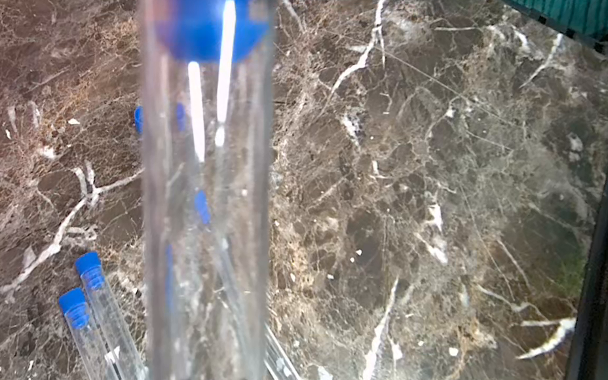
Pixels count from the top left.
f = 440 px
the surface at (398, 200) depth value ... 0.374 m
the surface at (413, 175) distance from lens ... 0.387 m
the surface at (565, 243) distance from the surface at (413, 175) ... 0.120 m
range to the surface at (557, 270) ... 0.390 m
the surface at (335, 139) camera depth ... 0.378 m
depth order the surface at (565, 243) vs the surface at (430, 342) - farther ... the surface at (565, 243)
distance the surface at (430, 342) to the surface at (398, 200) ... 0.097 m
